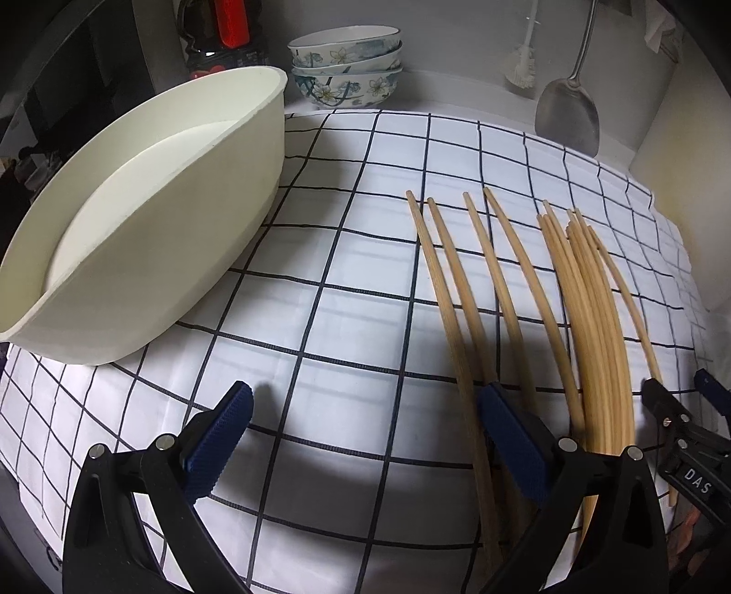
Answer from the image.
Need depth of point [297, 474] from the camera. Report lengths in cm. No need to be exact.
10 cm
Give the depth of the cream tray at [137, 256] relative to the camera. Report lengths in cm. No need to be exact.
8 cm
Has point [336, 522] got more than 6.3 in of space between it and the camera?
No
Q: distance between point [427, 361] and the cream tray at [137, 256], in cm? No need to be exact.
13 cm
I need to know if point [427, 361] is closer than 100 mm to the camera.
No
